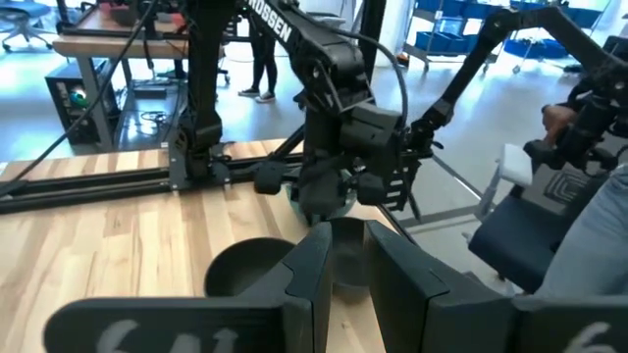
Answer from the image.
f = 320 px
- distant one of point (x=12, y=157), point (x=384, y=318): point (x=12, y=157)
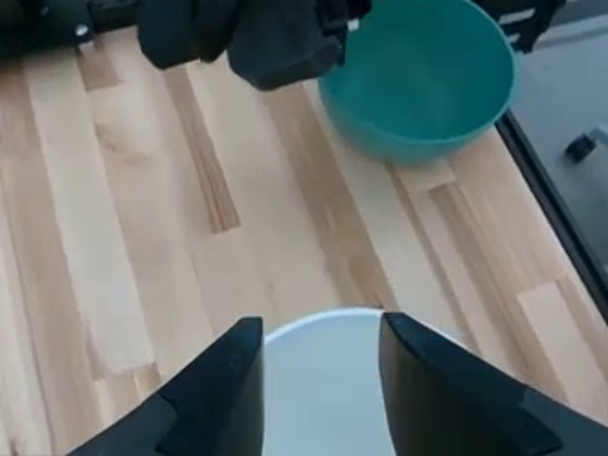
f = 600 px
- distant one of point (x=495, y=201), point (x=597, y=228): point (x=597, y=228)
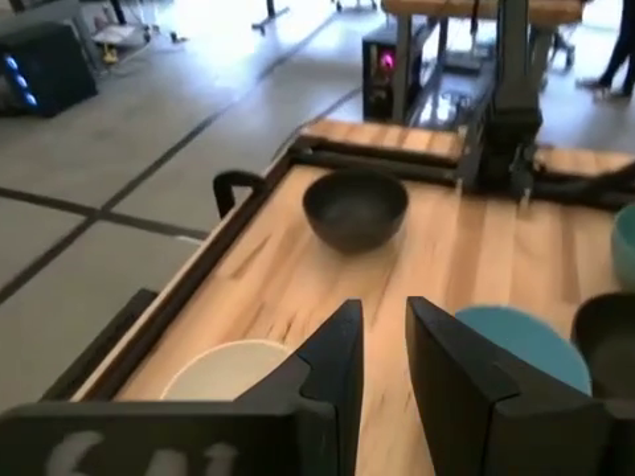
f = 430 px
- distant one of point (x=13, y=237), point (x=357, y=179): point (x=13, y=237)
